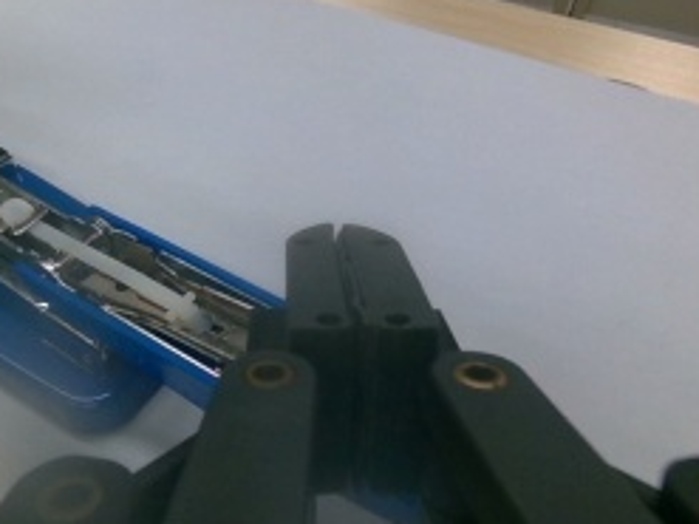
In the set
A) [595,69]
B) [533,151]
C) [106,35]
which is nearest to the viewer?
[533,151]

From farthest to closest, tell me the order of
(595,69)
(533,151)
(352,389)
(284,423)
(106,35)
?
(595,69) → (106,35) → (533,151) → (352,389) → (284,423)

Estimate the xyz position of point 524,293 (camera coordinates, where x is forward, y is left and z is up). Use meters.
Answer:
(0.180, -0.049, -0.009)

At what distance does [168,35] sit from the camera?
10.51 inches

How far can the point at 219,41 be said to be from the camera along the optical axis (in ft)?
0.87

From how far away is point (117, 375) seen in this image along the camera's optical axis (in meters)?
0.14

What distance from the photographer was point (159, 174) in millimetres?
203

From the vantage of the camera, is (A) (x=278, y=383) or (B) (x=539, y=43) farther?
(B) (x=539, y=43)

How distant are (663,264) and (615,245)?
1.4cm

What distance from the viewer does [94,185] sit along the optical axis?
196mm

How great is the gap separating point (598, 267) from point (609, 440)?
57 millimetres

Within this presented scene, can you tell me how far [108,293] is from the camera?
4.98 inches

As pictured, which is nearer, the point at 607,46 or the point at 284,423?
the point at 284,423

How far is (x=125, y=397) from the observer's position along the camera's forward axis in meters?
0.14

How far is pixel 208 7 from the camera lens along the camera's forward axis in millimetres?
288

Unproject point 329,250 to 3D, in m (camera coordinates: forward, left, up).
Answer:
(0.098, 0.003, 0.002)

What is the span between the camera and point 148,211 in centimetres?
19.0

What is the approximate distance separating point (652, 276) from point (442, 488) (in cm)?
14.4

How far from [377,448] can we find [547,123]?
0.627 ft

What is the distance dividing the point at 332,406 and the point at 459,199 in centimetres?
13.8

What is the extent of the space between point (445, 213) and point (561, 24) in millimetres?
208

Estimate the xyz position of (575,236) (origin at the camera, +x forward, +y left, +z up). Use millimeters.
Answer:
(198, -69, 8)

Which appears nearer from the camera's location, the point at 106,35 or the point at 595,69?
the point at 106,35
